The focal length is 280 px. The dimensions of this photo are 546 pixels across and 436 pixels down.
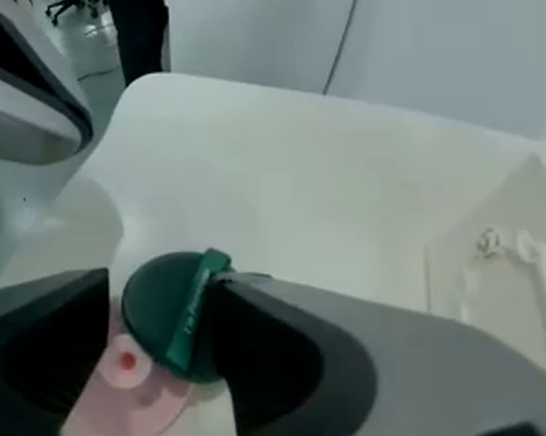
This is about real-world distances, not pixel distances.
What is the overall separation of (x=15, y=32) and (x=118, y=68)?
69.79 inches

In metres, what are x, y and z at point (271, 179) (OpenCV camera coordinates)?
(-0.001, -0.022, 0.167)

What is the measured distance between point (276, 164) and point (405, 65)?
0.55 meters

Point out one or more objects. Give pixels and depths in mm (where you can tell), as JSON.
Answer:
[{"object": "small pink compact", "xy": [124, 392]}, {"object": "raised green lid", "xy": [171, 315], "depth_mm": 113}]

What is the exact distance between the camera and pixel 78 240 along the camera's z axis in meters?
0.12

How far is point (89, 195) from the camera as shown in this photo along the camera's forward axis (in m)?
0.13

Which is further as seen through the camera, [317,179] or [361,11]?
[361,11]

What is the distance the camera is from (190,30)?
75.7 cm

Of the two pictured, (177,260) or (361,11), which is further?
(361,11)

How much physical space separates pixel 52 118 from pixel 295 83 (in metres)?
1.03

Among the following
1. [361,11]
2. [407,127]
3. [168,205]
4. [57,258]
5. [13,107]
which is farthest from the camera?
[361,11]

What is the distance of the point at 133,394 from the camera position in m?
0.09

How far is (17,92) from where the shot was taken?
0.202ft

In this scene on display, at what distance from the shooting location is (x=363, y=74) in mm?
746

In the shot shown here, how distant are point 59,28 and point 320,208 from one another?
2.72 metres

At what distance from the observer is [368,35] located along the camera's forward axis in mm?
692

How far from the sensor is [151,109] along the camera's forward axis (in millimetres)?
174

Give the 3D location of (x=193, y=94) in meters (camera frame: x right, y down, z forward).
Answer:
(-0.056, -0.093, 0.191)
